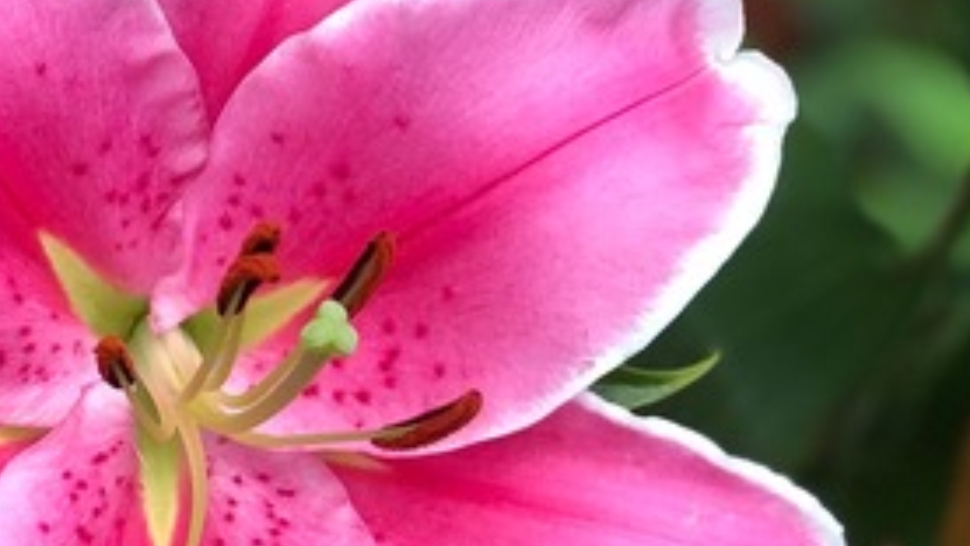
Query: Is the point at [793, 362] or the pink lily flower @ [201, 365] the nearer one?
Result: the pink lily flower @ [201, 365]
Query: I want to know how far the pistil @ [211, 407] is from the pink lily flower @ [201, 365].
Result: approximately 0.6 cm
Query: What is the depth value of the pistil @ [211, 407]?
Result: approximately 57.8 cm
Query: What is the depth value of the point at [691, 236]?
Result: approximately 56.5 cm
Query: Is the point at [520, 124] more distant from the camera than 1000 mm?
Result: nope
